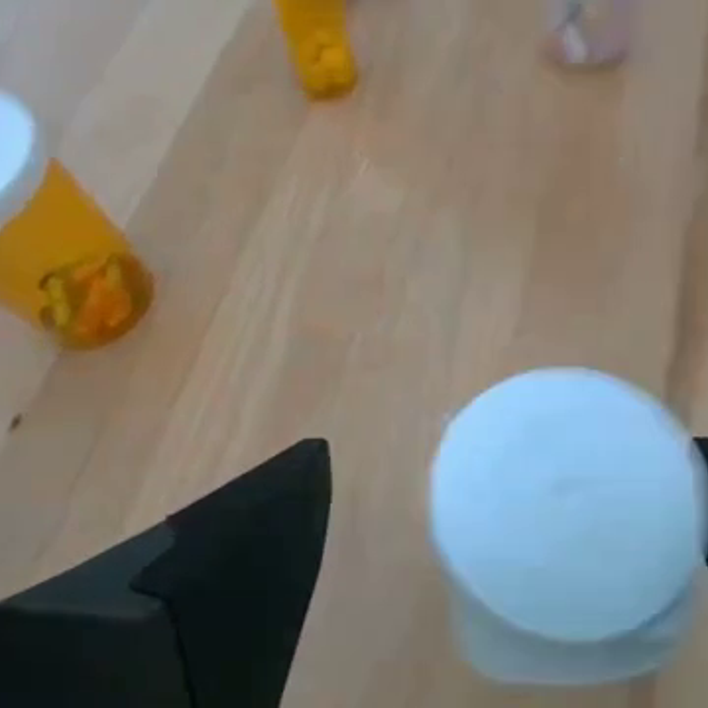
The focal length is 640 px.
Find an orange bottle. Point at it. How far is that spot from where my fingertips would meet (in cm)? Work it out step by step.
Where the fingertips would meet: pixel (504, 472), depth ≈ 11.0 cm
Orange bottle: pixel (311, 52), depth ≈ 22.4 cm
Ahead = object depth - fingertip depth = 22.4 - 11.0 = 11.4 cm
Right of the fingertips ≈ -5.8 cm
Down from the fingertips ≈ -12.8 cm
Distance = √(ahead² + right² + down²) = √(11.4² + (-5.8)² + (-12.8)²) = 18.1 cm
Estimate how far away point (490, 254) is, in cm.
20.8
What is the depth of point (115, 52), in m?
0.266
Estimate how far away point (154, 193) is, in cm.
23.0
